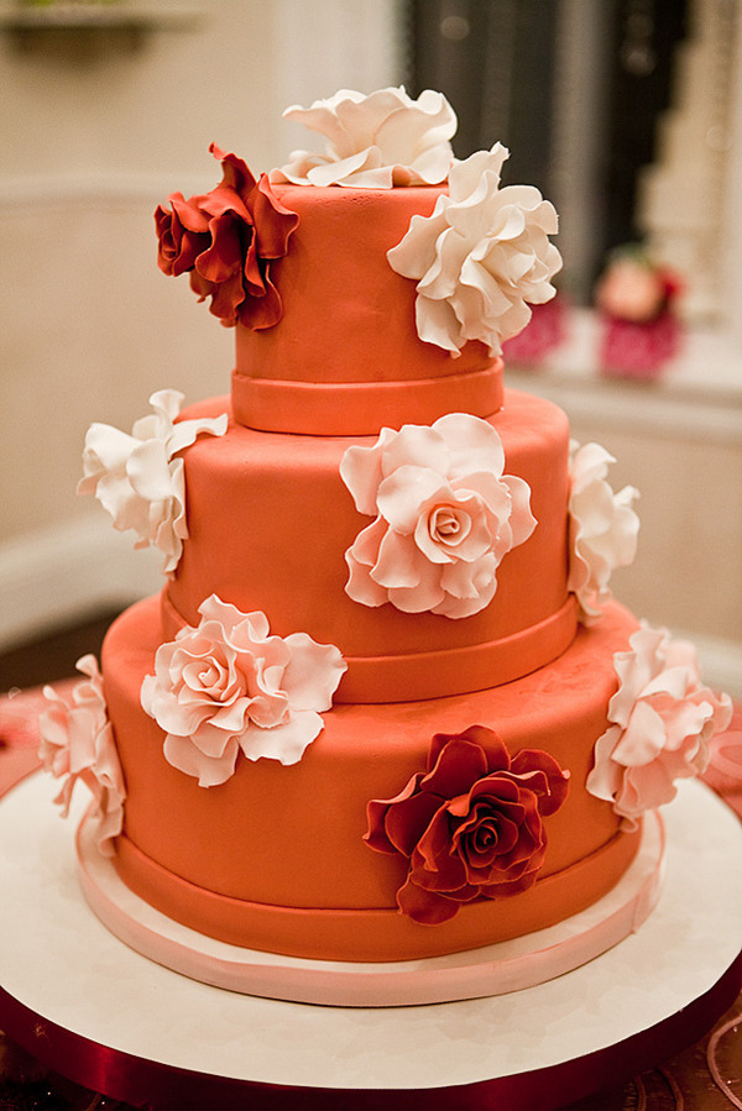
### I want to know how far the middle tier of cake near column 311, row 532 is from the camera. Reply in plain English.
The middle tier of cake near column 311, row 532 has a depth from the camera of 95.0 cm.

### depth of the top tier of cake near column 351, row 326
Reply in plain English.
The distance from the camera to the top tier of cake near column 351, row 326 is 96.5 cm.

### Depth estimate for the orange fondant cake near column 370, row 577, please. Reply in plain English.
The camera sees the orange fondant cake near column 370, row 577 at a depth of 93.2 cm.

